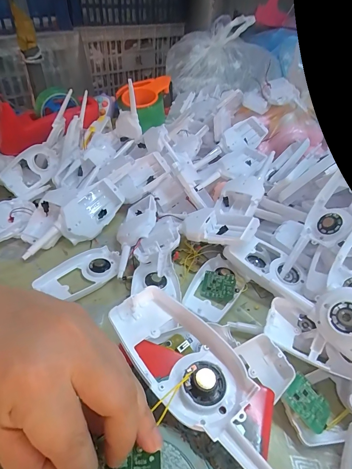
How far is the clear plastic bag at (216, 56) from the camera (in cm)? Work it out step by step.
Edges: (165, 64), (279, 64)
Actual span: about 27.9 cm
Span in pixels = 279 - 165 = 114 px
Focal length: about 290 px
Distance = focal length * actual span / span in pixels = 290 * 27.9 / 114 = 71.0 cm
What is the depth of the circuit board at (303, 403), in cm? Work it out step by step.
Edges: (288, 386), (327, 426)
Actual span: about 5.0 cm
Span in pixels = sqrt((327 - 288)^2 + (426 - 386)^2) = 56 px
Distance = focal length * actual span / span in pixels = 290 * 5.0 / 56 = 25.9 cm
